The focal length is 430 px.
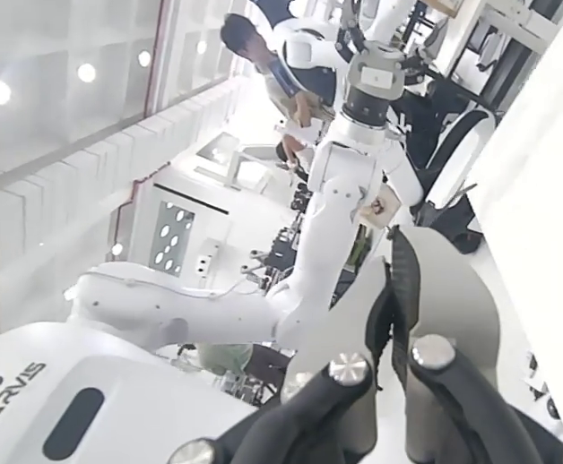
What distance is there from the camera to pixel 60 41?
14.512 feet

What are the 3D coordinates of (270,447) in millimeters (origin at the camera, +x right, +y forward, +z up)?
(-1, 69, -36)

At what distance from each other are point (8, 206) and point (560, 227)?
14.861 ft

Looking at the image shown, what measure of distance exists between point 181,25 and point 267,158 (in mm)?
1780

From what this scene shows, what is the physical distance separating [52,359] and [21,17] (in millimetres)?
4369

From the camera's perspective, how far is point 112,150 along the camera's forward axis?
4907mm

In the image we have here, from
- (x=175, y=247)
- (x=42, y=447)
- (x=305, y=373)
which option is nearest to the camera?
(x=305, y=373)

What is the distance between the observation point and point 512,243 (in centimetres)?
44.0

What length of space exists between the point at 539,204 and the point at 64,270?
206.11 inches

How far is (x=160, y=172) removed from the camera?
5864 millimetres

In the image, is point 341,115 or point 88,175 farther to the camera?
point 88,175

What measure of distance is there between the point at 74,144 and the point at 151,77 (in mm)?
1259

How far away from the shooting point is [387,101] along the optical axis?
1.710 ft

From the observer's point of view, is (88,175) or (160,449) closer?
(160,449)

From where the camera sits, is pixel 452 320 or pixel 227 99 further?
pixel 227 99

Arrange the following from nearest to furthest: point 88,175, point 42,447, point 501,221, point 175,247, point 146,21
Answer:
1. point 42,447
2. point 501,221
3. point 88,175
4. point 146,21
5. point 175,247

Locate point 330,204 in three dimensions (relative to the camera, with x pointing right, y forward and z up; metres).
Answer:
(0.079, 0.585, 0.039)

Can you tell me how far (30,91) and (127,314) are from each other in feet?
14.185

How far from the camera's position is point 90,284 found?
633 mm

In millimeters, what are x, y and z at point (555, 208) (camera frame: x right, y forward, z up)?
(298, 381, 29)

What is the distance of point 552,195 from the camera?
0.396 meters

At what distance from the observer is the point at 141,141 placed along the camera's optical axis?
5.233m

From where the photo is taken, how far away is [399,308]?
10.7 centimetres
